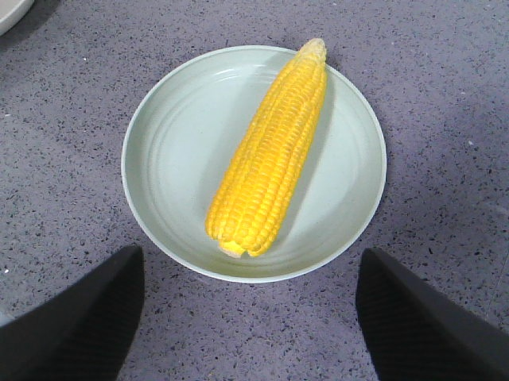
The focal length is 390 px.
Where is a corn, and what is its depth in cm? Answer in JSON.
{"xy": [250, 204], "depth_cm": 25.4}
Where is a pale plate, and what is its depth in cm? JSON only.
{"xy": [188, 126], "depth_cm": 32.3}
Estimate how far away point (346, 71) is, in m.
0.35
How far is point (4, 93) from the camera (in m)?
0.35
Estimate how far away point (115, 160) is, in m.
0.32
